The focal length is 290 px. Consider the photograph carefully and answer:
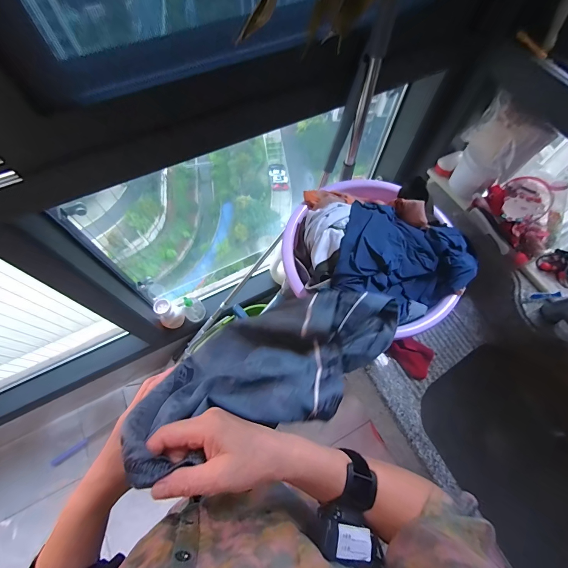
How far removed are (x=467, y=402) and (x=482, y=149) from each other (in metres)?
0.77

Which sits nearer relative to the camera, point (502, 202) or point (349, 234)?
point (349, 234)

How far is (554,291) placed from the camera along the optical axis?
30.31 inches

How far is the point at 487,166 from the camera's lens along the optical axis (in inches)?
31.26

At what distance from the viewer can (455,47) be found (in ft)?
2.17

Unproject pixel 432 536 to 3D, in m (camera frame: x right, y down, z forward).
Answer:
(0.132, 0.223, 0.257)

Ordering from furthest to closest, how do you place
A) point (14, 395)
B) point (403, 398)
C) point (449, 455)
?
1. point (14, 395)
2. point (449, 455)
3. point (403, 398)

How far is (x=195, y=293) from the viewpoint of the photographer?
1495 millimetres

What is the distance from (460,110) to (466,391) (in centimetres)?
84.6

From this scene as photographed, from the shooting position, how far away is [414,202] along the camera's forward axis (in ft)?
2.12

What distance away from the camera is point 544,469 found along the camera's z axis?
2.524 ft

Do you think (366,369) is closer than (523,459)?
Yes

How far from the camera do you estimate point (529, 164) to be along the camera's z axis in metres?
0.79

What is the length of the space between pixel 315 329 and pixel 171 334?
1018mm

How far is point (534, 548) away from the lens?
2.382ft

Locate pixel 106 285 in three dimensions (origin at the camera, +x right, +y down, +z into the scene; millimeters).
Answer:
(-649, 6, 1066)

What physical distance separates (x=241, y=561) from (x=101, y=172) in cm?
59.2

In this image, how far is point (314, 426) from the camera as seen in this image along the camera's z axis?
4.430ft

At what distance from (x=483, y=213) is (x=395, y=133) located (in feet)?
1.23

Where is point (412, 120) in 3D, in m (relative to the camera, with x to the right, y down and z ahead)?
(0.385, -0.491, 0.874)

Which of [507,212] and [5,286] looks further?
[5,286]

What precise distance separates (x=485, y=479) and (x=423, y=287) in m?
0.67

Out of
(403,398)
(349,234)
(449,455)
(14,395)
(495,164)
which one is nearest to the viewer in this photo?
(349,234)
